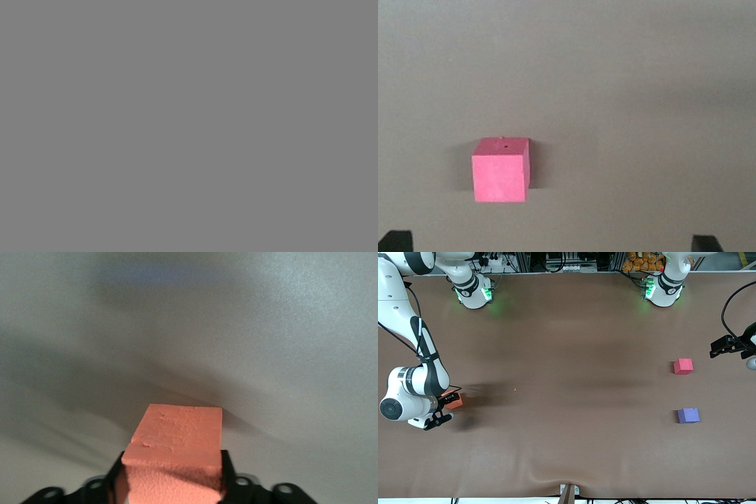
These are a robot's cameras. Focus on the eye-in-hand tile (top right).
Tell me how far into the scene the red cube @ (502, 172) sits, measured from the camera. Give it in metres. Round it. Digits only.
0.55
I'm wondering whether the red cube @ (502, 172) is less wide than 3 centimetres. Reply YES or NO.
NO
